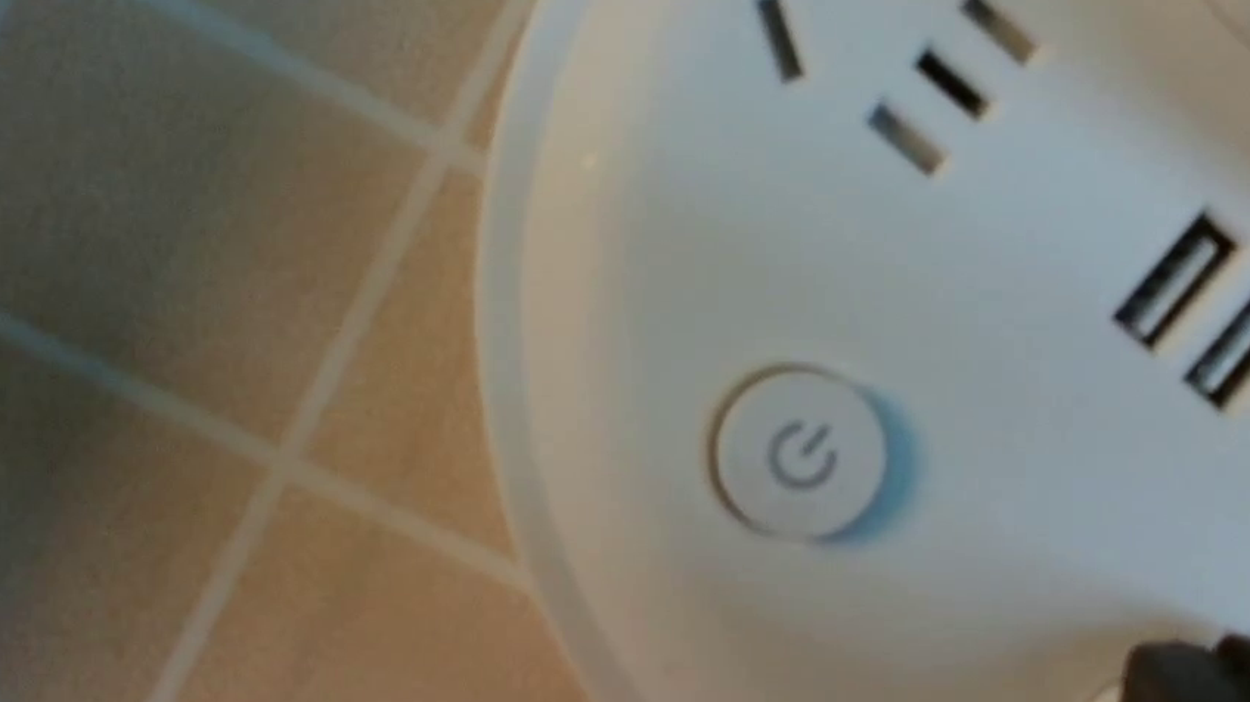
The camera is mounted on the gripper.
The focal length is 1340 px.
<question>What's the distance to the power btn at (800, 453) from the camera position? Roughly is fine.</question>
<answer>The power btn at (800, 453) is at a depth of 5 inches.</answer>
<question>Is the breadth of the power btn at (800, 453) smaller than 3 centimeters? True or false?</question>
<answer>True.</answer>
